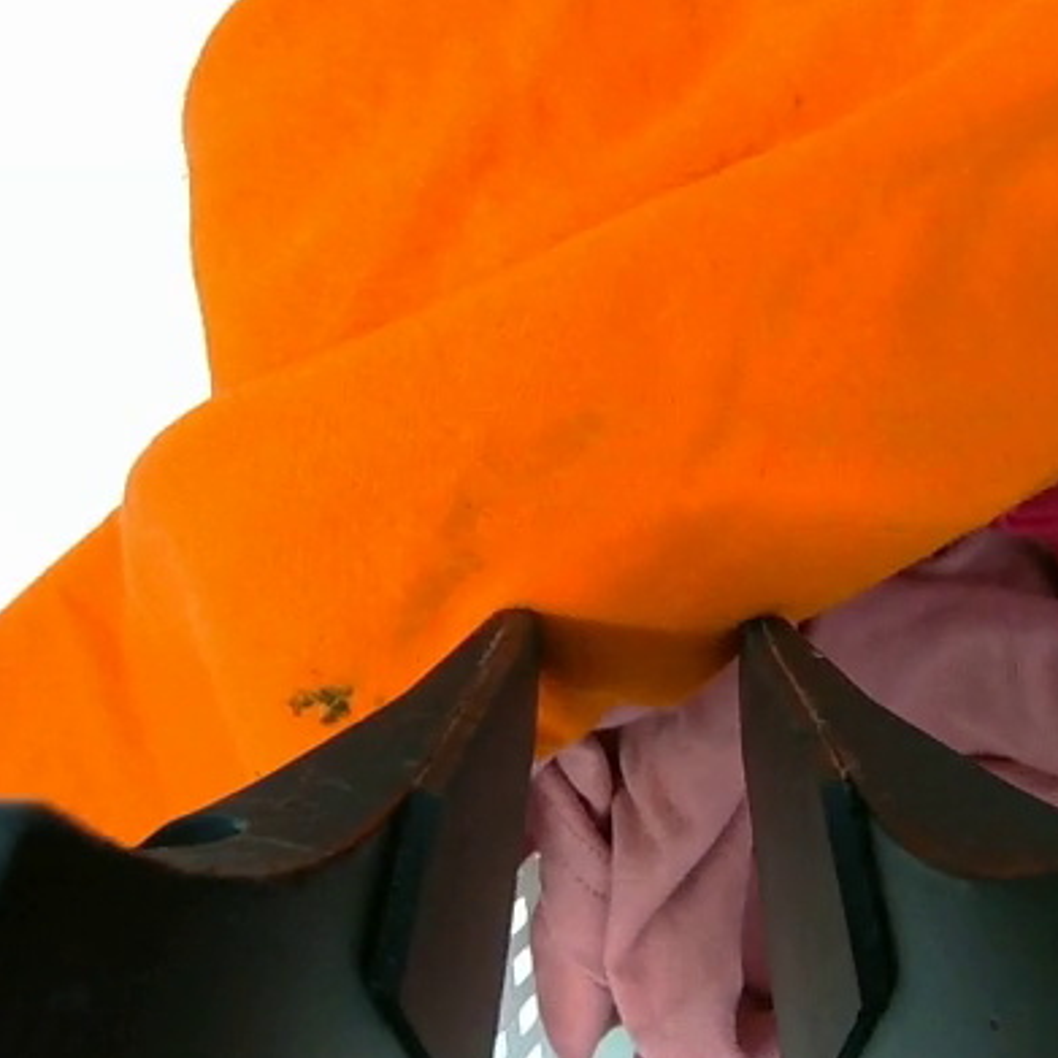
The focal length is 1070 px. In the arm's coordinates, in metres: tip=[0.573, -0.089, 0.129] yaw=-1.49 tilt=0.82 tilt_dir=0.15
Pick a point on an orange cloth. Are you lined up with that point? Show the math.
Orange cloth: pixel (694, 217)
Where the gripper would land if it went straight down: (634, 634)
Gap right in the image ≈ 0.008 m
Gap up in the image ≈ 0.054 m
Image right, in the arm's axes = (cos(yaw), sin(yaw)) = (cos(-1.49), sin(-1.49)) = (0.081, -0.997)
Image up, in the arm's axes = (-sin(yaw), cos(yaw)) = (0.997, 0.081)
Move = gap right × image right + gap up × image up = 0.008 × (0.081, -0.997) + 0.054 × (0.997, 0.081) = (0.054, -0.004) m
New position = tip + move = (0.573, -0.089) + (0.054, -0.004) = (0.627, -0.093) m
Length of the move = √(0.054² + (-0.004)²) = 0.054 m
Lined up (within 0.02 m)? 0.054 ≥ 0.02, so no
